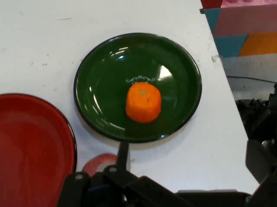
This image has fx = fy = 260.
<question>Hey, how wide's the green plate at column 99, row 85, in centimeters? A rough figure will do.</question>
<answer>22</answer>
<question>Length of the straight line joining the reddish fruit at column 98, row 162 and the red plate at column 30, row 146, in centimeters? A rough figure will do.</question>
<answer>14</answer>
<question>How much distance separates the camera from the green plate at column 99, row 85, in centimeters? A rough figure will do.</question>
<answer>49</answer>
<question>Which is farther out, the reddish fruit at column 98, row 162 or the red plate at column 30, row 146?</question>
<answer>red plate</answer>
